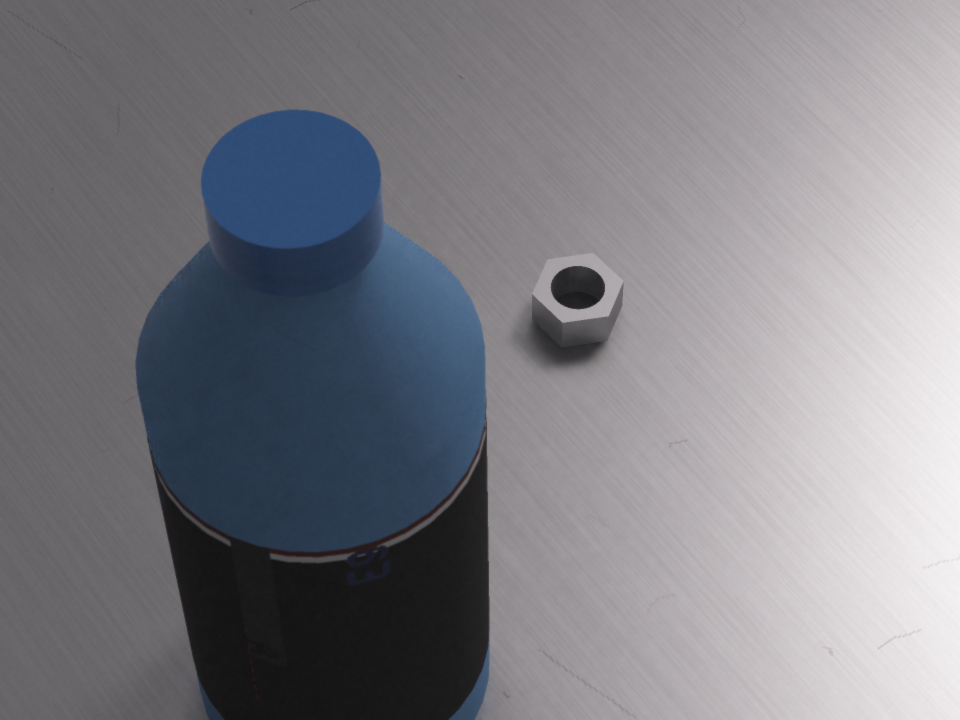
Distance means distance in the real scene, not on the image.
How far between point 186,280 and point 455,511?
0.068 meters

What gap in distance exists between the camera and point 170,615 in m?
0.568

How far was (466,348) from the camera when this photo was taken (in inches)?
18.10

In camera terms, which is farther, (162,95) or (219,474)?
(162,95)

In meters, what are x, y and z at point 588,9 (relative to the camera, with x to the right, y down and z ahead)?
(0.029, -0.092, 0.673)

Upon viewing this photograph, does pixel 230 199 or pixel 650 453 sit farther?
pixel 650 453

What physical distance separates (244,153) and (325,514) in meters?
0.067

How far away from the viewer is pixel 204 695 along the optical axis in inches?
21.42

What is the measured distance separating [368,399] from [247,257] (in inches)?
1.46

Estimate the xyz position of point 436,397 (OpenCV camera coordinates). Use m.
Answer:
(-0.008, 0.007, 0.451)

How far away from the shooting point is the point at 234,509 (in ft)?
1.491

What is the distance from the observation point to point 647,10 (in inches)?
26.49

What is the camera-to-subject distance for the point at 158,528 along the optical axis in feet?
1.906

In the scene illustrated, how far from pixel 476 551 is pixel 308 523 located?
2.21 inches

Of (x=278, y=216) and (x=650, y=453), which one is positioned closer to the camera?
(x=278, y=216)

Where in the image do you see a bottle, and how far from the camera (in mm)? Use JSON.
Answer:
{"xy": [320, 442], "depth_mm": 443}

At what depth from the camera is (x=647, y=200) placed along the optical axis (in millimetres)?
635

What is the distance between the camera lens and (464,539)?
1.600 feet
